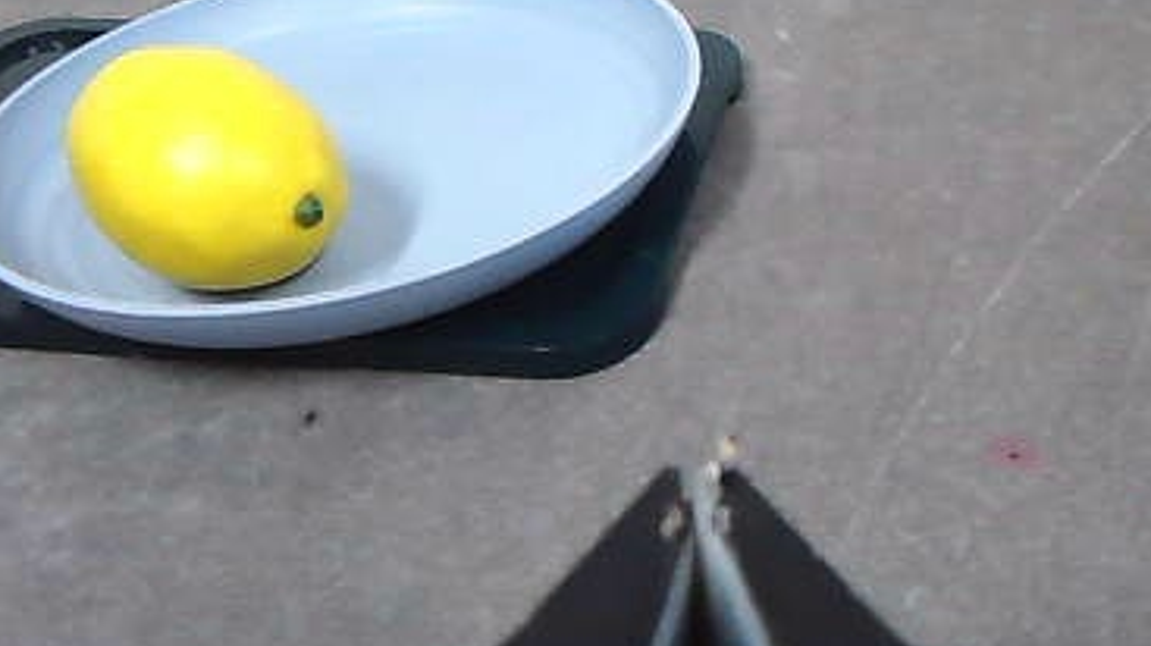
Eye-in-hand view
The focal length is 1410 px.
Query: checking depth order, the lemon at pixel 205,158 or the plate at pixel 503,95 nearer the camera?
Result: The lemon.
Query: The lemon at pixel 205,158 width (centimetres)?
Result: About 6.9 cm.
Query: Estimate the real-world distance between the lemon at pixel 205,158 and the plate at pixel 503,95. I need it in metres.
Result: About 0.113 m.
